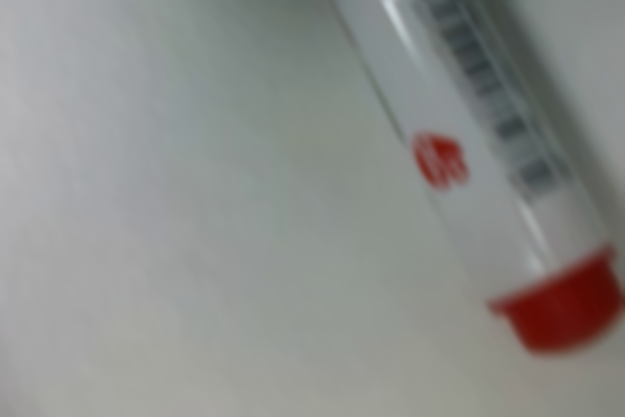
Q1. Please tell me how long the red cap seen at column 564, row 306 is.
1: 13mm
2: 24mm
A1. 1

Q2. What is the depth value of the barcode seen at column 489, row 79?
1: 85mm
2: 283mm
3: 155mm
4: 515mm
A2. 1

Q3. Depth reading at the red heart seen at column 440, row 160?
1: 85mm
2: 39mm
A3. 1

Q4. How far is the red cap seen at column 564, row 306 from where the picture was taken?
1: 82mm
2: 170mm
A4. 1

